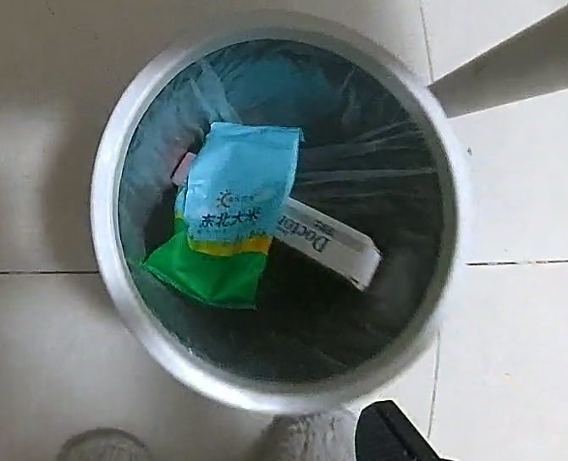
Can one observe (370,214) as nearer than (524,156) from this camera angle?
Yes

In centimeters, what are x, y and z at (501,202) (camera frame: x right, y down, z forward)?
(32.2, -4.2, 72.0)

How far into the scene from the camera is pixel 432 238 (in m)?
0.368

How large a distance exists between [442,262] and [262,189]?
0.476 feet

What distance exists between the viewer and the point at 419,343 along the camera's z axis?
1.088 feet

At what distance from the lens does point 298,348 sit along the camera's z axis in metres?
0.399

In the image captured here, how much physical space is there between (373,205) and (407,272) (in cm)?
7.2

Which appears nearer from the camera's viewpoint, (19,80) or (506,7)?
(19,80)

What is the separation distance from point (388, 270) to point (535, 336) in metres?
0.474

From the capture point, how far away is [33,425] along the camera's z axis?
55.0cm

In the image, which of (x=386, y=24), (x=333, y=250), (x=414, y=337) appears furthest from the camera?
(x=386, y=24)

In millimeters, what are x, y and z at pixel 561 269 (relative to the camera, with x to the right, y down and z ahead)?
(457, 54, 761)

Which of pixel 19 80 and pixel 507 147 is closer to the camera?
pixel 19 80

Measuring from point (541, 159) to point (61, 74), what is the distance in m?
0.701

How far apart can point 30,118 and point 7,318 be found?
0.245 m

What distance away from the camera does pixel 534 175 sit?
2.441 ft

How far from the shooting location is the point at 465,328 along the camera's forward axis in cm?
69.2

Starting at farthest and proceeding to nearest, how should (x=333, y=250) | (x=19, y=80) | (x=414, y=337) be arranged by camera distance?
(x=19, y=80) → (x=333, y=250) → (x=414, y=337)

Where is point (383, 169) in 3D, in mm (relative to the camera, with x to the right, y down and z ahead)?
(82, -48, 416)

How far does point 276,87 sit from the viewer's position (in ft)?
1.350

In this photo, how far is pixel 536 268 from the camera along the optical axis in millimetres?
741

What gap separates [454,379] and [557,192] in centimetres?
33.8

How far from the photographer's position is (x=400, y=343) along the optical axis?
0.335 m
